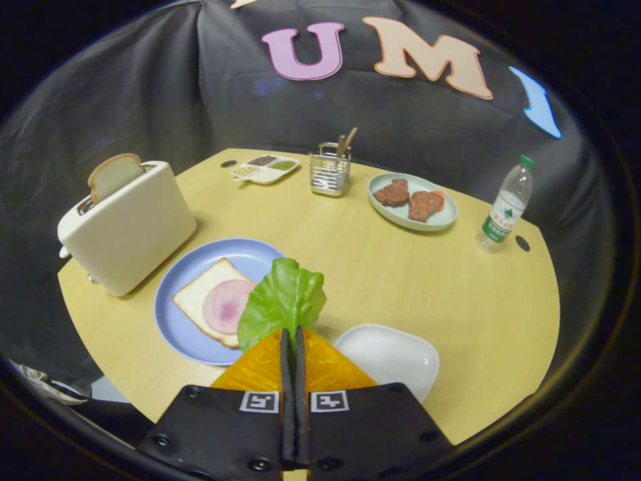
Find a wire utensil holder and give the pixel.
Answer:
(330, 172)

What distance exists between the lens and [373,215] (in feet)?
1.42

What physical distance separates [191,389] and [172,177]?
355 millimetres

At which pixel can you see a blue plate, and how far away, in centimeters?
[183, 280], 27.7 centimeters

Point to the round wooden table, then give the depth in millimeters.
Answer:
(397, 280), 318 millimeters

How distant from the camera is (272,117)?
672 mm

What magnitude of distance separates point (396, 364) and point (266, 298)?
0.20 m

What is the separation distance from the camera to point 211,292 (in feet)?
0.84

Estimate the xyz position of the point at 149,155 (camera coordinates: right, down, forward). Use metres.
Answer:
(-0.668, -0.410, 0.616)

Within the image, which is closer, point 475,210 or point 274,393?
point 274,393

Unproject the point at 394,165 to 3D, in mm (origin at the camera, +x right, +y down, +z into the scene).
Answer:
(244, -276, 641)

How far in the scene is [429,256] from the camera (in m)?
0.35

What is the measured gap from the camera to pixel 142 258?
0.879 feet

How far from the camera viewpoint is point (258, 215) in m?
0.43

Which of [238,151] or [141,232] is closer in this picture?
[141,232]

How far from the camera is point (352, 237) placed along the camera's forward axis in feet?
1.27

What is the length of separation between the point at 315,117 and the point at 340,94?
133 mm

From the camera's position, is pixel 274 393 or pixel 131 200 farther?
pixel 131 200

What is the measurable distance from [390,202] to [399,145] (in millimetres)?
303

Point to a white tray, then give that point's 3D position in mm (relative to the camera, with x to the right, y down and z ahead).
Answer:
[390, 355], at (92, 160, 227)

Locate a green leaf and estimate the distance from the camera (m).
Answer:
(282, 300), 0.145 m

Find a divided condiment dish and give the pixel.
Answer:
[266, 169]

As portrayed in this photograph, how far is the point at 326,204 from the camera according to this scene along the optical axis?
46.2cm
